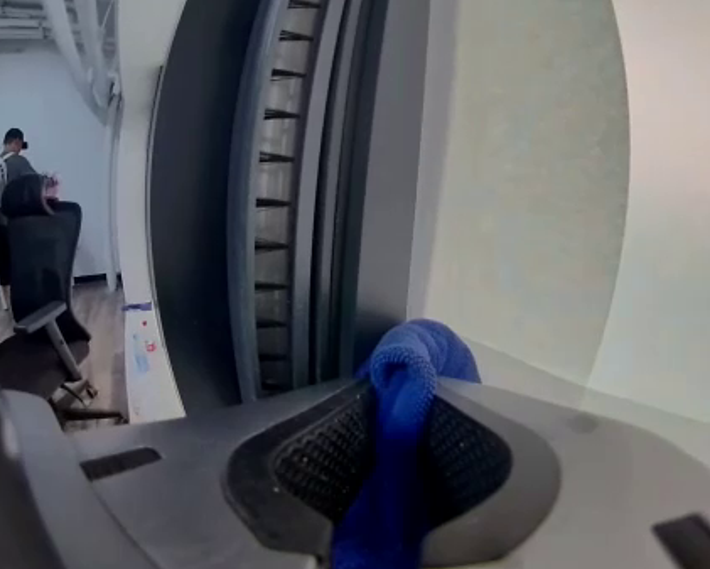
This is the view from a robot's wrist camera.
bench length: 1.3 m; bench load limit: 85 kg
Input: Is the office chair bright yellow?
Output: No, it's black.
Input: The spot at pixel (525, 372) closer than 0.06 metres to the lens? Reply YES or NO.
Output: NO
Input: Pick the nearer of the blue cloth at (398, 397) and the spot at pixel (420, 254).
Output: It's the blue cloth at (398, 397).
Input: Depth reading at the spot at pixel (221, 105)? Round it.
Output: Estimated at 0.08 metres.
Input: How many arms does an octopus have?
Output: An octopus has eight arms.
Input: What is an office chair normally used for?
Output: It's normally used for sitting on while working at a desk.
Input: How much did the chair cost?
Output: I can't tell the chair's price from a photo.
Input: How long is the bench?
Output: The bench is 1.3 m long.
